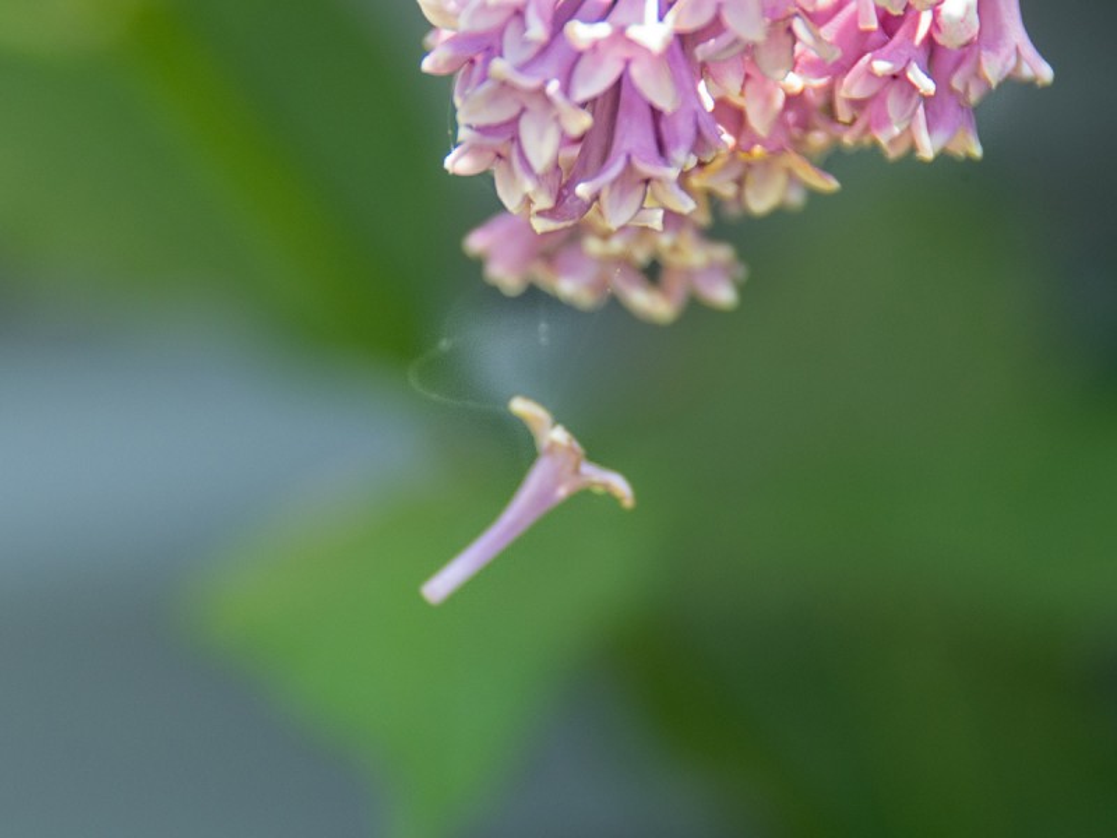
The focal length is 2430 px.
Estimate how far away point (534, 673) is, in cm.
18.3
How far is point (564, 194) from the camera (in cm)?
12.9
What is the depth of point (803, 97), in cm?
13.4
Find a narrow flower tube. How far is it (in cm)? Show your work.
Location: (531, 496)
Edges: (430, 602), (578, 446)
Size in the image = √((578 - 430)² + (602 - 446)²) = 215 px
Real size ≈ 1.2 cm
Distance from the camera = focal length × real size / size in the image = 2430 × 1.2 / 215 = 13.6 cm
